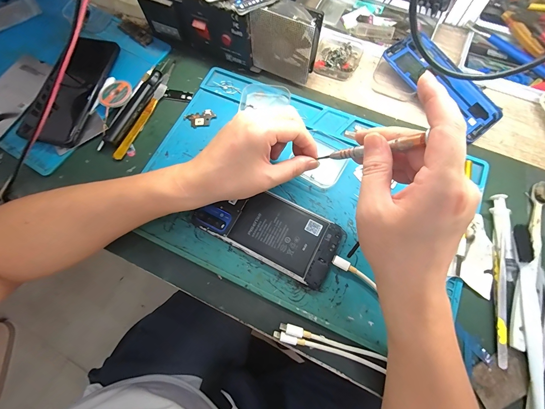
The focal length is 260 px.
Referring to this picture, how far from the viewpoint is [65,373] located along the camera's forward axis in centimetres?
94.1

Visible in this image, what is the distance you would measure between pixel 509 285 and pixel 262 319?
251 mm

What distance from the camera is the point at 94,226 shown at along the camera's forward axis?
247 millimetres

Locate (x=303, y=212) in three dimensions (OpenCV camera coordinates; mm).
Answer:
(34, 10, 287)

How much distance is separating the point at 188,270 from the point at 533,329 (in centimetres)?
34.2

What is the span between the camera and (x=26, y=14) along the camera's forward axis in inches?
15.67

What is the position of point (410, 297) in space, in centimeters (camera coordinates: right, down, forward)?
(9.6, 6.5, 17.8)

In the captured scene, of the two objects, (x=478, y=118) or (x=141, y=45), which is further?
(x=141, y=45)

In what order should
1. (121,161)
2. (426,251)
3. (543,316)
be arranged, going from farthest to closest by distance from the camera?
1. (121,161)
2. (543,316)
3. (426,251)

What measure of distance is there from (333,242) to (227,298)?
0.127 m

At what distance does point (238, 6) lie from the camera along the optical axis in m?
0.274

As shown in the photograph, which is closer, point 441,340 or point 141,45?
point 441,340

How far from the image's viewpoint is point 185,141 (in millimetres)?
333

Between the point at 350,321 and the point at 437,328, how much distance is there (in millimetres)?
91

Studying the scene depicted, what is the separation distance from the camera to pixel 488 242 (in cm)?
27.8

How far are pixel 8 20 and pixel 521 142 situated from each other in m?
0.761

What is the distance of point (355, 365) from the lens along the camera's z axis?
245 mm

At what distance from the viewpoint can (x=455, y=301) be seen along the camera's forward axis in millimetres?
259

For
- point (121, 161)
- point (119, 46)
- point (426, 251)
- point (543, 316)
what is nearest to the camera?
point (426, 251)

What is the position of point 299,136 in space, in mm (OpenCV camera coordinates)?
(27, -66, 249)

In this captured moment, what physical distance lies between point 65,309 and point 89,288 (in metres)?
0.105

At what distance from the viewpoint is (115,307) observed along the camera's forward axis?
1.059 meters

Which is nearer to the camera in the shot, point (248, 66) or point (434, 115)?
point (434, 115)
